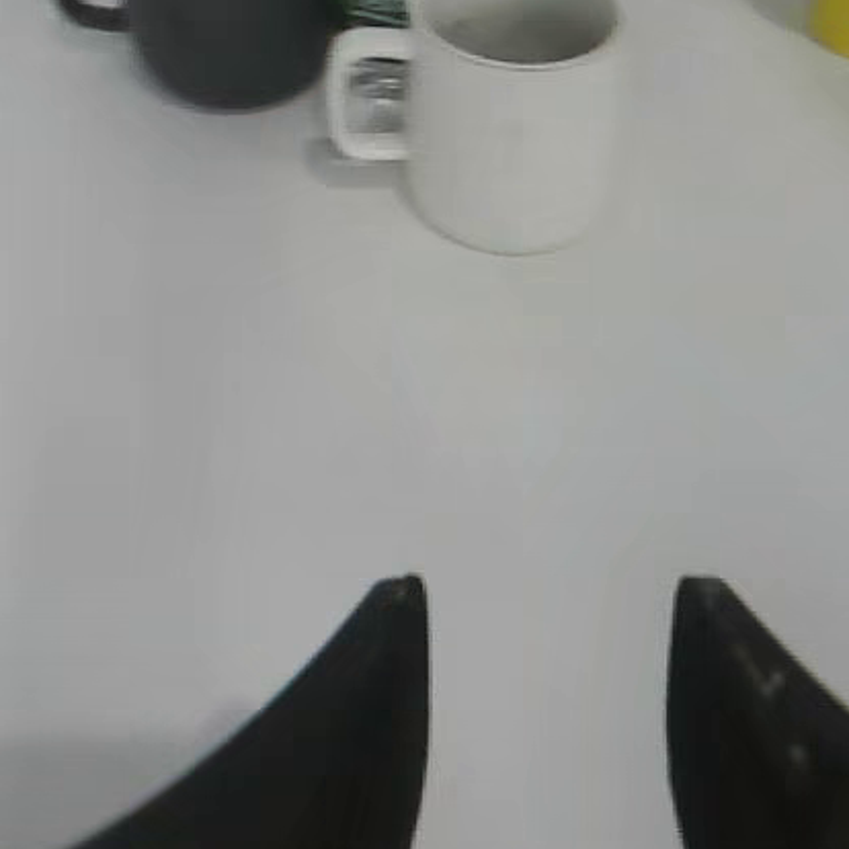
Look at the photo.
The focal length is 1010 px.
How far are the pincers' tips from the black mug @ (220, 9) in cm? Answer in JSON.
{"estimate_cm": 37.4}

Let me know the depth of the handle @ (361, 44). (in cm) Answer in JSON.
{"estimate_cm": 37.8}

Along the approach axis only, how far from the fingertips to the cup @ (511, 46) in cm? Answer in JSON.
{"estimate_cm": 34.4}

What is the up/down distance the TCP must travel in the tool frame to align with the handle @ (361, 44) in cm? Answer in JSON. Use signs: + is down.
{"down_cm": -5.4}

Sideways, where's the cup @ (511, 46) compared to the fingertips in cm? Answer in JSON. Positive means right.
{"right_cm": -0.9}

